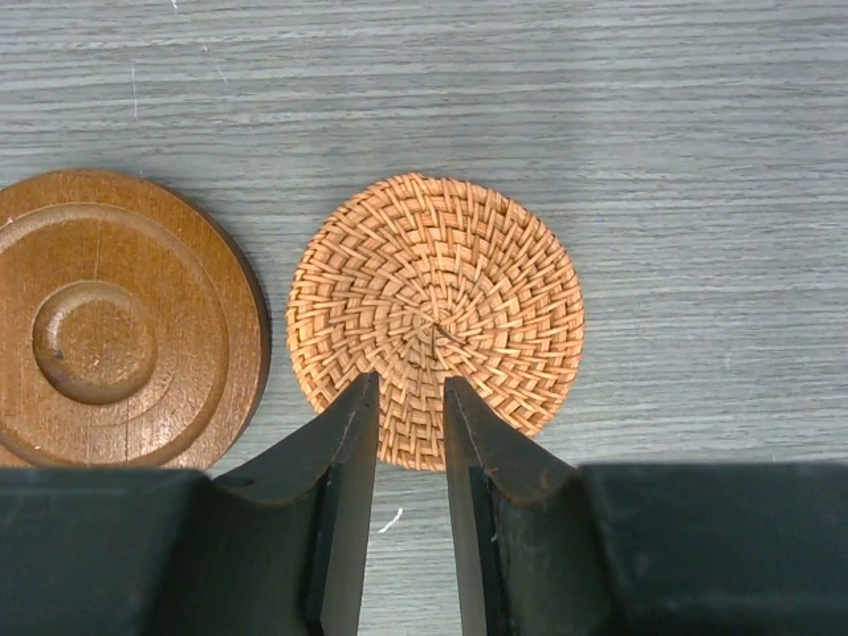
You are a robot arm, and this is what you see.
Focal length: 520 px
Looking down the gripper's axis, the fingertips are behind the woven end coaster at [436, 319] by 3 cm.
